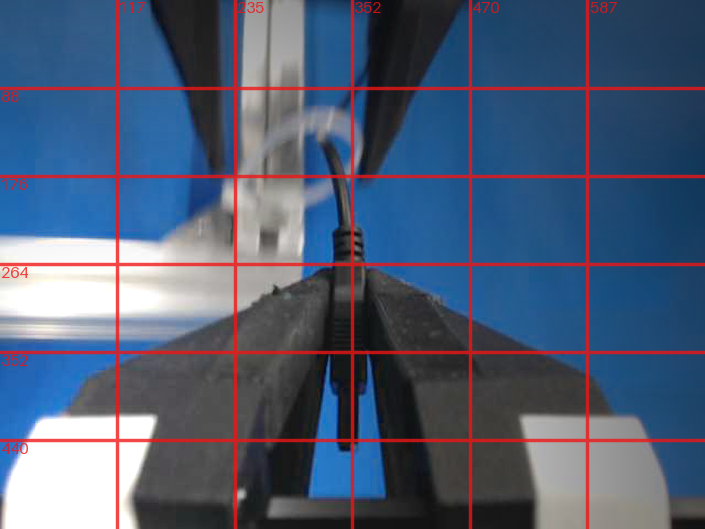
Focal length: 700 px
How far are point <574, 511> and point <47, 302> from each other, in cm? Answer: About 24.6 cm, straight-line.
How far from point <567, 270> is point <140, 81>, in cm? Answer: About 23.4 cm.
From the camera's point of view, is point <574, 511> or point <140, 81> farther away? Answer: Point <140, 81> is farther.
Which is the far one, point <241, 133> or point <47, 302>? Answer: Point <241, 133> is further away.
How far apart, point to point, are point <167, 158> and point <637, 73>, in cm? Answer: I'd say 28.8 cm.
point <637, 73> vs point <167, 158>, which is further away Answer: Point <637, 73>, by depth.
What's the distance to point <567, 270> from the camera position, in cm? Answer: Depth: 34.5 cm.
